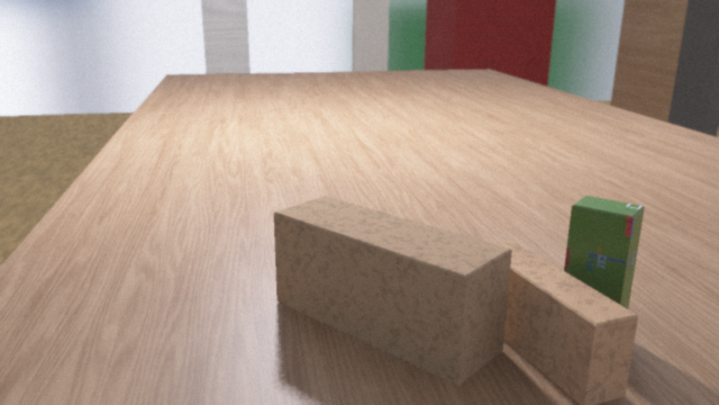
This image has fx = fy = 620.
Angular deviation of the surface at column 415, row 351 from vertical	0 degrees
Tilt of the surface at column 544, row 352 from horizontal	90 degrees
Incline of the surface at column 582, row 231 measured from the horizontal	90 degrees
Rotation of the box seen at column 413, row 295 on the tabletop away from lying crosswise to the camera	41 degrees
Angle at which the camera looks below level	18 degrees
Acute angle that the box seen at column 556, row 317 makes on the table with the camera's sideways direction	68 degrees
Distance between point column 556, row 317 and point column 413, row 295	6 centimeters
